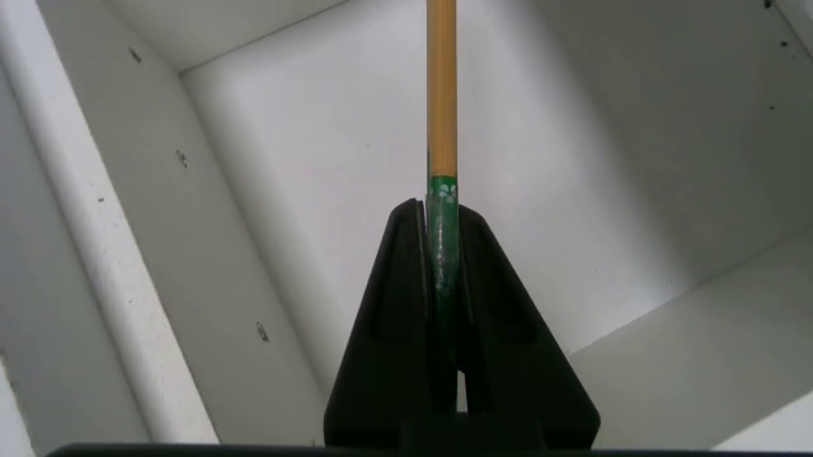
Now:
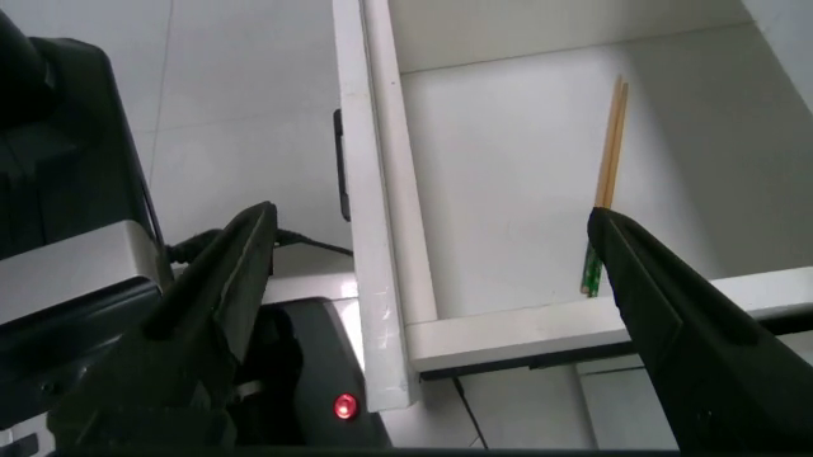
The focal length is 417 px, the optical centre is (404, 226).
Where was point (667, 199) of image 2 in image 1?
[589, 175]
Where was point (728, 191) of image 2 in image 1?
[654, 143]
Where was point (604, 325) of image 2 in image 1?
out of view
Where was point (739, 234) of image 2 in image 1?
[677, 197]
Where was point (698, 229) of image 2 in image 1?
[631, 205]
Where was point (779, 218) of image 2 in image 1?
[714, 165]
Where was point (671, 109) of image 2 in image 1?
[567, 44]
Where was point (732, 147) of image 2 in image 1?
[647, 81]
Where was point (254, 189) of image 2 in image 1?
hidden
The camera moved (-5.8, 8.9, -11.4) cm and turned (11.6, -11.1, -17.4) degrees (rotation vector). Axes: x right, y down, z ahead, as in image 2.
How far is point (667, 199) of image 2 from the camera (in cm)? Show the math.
Same point in image 1: (589, 175)
Lens distortion: small
Without the rotation = (589, 175) rotated by (-11.6, 11.1, 17.4) degrees = (692, 336)
Shift in y = 336 - 199 = 137 px
Pixels from centre = 336 - 226 = 110 px
Depth = (focal length * move down - pixels from centre * move ahead) / shift = (417 * 8.9 - 110 * (-11.4)) / 137 = (3711.3 - (-1254)) / 137 = 4965.3 / 137 = 36.2 cm
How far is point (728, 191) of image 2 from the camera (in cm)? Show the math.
Same point in image 1: (654, 143)
Lens distortion: small
Without the rotation = (654, 143) rotated by (-11.6, 11.1, 17.4) degrees = (781, 325)
Shift in y = 325 - 191 = 134 px
Pixels from centre = 325 - 226 = 99 px
Depth = (focal length * move down - pixels from centre * move ahead) / shift = (417 * 8.9 - 99 * (-11.4)) / 134 = (3711.3 - (-1128.6)) / 134 = 4839.9 / 134 = 36.1 cm
